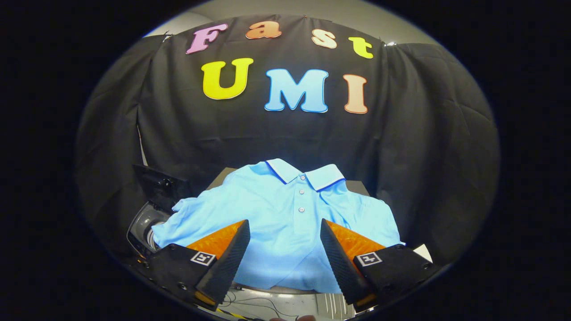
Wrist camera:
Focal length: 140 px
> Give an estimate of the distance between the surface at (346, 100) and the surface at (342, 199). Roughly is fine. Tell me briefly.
Just about 77 centimetres.
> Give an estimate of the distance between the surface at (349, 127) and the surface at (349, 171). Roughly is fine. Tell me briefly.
Just about 36 centimetres.
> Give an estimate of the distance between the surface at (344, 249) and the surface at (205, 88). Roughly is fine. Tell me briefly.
Just about 99 centimetres.
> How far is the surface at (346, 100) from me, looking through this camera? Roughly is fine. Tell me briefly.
About 74 centimetres from the camera.
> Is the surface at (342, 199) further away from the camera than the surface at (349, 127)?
No
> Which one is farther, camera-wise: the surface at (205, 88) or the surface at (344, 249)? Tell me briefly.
That would be the surface at (205, 88).
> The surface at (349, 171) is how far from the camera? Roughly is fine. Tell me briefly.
Around 96 centimetres.
